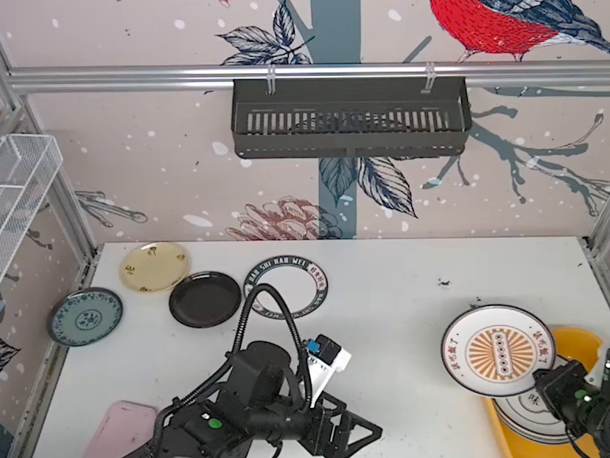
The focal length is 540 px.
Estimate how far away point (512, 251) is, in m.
1.222
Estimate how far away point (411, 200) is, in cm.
120.1
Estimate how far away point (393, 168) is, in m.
1.134
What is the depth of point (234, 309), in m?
1.095
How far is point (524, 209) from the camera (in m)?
1.206
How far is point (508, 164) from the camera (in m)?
1.121
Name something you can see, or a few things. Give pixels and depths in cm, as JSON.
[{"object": "yellow small plate", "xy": [165, 265], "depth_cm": 118.5}, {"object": "black small plate", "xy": [207, 299], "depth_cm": 110.1}, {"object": "far green lettered rim plate", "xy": [317, 274], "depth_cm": 115.9}, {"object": "black hanging wire basket", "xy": [429, 116], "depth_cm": 95.0}]
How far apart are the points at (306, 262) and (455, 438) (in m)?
0.481
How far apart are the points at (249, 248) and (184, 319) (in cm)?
25.3
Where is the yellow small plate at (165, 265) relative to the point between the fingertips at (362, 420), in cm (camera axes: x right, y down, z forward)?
-40.0, -24.2, 41.6
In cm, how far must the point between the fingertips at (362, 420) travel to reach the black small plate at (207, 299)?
47.2
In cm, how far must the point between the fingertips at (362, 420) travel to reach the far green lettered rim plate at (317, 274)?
45.2
